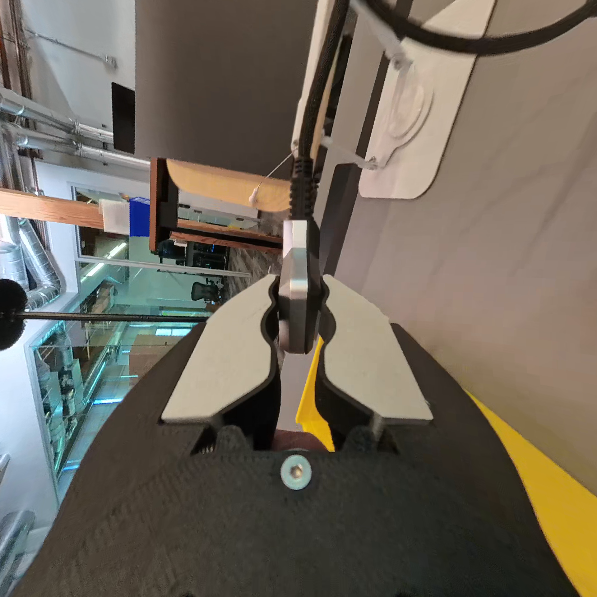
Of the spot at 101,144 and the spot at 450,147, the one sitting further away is the spot at 101,144.
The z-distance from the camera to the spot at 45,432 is 3.0 m.
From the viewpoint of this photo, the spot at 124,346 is 4.7 m away.
